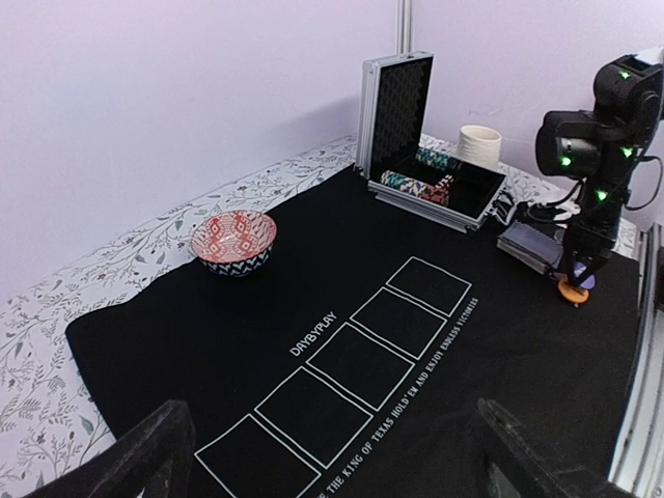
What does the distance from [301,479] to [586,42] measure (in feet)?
2.884

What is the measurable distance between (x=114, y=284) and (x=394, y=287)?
1.337ft

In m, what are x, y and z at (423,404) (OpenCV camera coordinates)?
(0.095, 0.159, 0.322)

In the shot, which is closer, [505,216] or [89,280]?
[89,280]

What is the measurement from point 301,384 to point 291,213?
318 mm

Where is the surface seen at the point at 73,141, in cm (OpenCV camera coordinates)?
(-39.4, -15.9, 43.2)

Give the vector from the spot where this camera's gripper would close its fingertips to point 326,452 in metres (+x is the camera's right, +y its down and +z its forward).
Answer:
(-0.003, 0.138, 0.192)

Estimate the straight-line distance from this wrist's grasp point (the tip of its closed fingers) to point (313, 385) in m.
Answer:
0.268

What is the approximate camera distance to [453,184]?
0.644m

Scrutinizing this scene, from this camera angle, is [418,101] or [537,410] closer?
[537,410]

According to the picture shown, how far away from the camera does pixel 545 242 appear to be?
473 mm

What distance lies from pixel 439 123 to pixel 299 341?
29.96 inches

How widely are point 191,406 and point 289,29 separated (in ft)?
2.179

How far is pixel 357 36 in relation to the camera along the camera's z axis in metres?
0.737

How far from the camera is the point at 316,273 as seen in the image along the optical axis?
475mm

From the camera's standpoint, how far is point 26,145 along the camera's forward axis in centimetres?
37.6

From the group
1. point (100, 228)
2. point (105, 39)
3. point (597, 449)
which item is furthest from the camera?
point (100, 228)

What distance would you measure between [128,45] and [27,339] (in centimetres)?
46.6

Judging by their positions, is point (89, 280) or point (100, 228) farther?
point (100, 228)

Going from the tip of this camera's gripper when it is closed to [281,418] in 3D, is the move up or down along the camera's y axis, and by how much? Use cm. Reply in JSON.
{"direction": "down", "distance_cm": 11.7}

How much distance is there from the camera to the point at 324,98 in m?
0.759

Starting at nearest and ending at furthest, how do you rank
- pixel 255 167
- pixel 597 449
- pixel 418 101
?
pixel 597 449 < pixel 418 101 < pixel 255 167

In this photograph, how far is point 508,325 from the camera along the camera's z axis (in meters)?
0.393

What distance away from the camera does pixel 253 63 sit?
59.9 cm

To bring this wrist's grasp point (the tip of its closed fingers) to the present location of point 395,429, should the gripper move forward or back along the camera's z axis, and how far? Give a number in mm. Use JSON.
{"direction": "forward", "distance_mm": 209}

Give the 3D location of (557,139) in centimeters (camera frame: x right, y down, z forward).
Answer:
(23.1, -10.6, 29.6)

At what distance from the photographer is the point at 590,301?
409 mm
